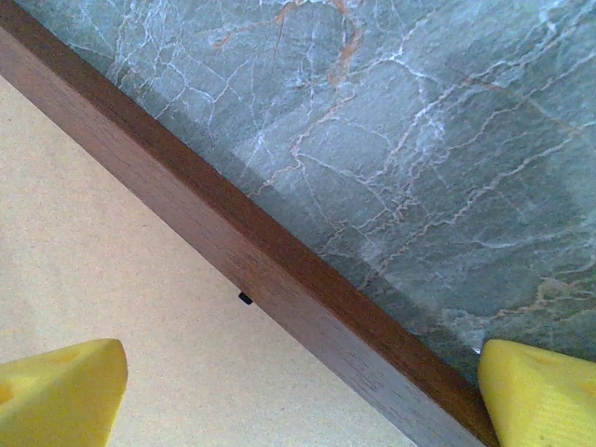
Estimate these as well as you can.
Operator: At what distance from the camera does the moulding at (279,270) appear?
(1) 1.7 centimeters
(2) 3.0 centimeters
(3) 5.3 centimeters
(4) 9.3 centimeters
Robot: 4
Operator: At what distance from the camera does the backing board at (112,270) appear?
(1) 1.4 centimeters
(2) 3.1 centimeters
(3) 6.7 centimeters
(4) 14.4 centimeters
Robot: 4
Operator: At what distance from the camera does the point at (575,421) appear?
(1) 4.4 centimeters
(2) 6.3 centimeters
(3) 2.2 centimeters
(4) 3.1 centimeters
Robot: 2
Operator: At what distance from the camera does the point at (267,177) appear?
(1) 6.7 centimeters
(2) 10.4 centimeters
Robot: 2
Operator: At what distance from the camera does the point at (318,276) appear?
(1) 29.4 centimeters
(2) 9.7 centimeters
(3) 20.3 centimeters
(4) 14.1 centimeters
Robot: 2
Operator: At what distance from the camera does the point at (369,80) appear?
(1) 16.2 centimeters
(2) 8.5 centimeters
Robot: 2
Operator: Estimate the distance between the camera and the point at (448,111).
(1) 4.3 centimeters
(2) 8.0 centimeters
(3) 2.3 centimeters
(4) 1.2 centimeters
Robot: 2
